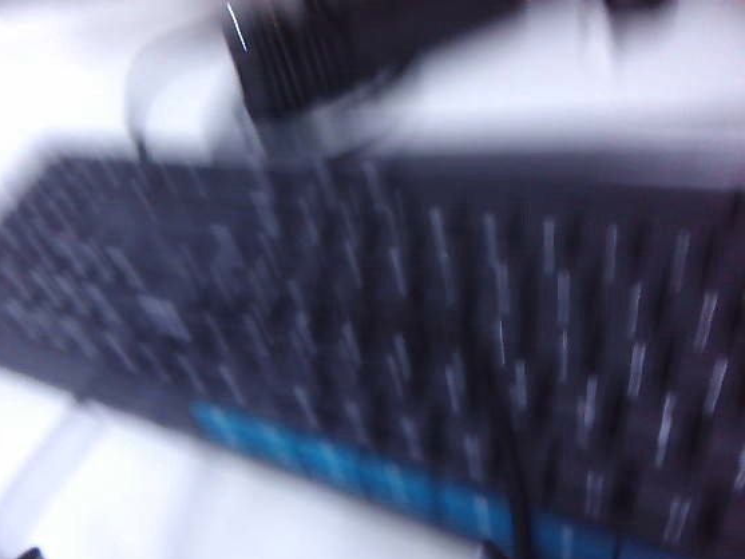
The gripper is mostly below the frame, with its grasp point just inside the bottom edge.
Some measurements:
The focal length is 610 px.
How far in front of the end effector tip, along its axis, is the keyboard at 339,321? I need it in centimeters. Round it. 12 centimeters
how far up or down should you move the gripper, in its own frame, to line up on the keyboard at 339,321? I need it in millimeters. down 33 millimeters
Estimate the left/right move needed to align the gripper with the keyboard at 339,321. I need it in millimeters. right 12 millimeters
